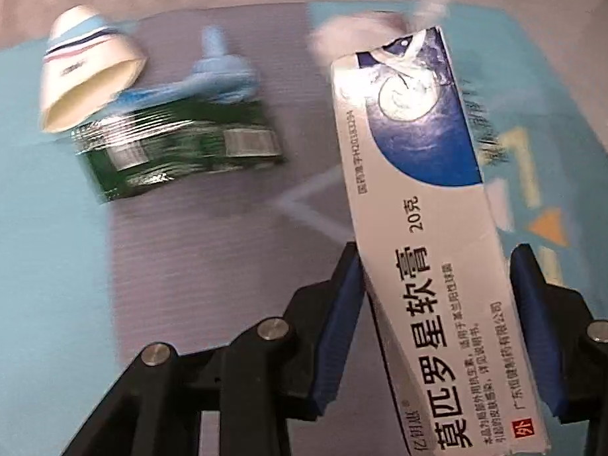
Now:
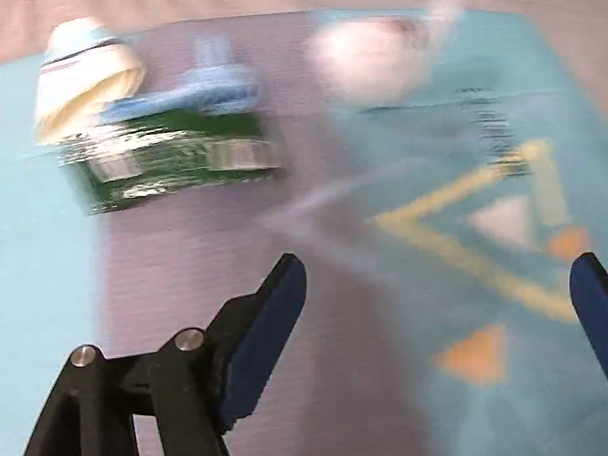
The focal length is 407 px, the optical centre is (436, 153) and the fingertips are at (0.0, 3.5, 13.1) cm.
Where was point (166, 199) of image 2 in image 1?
[173, 186]
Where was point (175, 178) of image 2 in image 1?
[182, 165]
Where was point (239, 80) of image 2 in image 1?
[239, 71]
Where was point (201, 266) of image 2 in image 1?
[210, 251]
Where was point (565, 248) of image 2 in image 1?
[540, 230]
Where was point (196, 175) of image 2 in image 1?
[201, 163]
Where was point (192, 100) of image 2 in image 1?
[198, 91]
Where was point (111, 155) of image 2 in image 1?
[124, 143]
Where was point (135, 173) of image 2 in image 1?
[146, 160]
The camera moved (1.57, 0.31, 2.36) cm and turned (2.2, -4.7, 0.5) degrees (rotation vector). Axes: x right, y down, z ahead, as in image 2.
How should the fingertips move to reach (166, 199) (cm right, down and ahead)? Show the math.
Same point in image 1: (173, 186)
Lens distortion: too large to triangulate
Depth: about 20.5 cm
Right of the camera: about -16.3 cm
Down from the camera: about 2.8 cm
From the fingertips = (right, down, depth) - fingertips = (-16.3, 2.8, 20.5) - (0.0, 3.5, 13.1) = (-16.3, -0.7, 7.4) cm
Between the fingers? no
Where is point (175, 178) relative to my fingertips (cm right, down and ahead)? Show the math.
Same point in image 1: (182, 165)
Lens distortion: too large to triangulate
Depth: about 20.9 cm
Right of the camera: about -15.8 cm
Down from the camera: about 1.5 cm
From the fingertips = (right, down, depth) - fingertips = (-15.8, 1.5, 20.9) - (0.0, 3.5, 13.1) = (-15.8, -2.0, 7.8) cm
Between the fingers? no
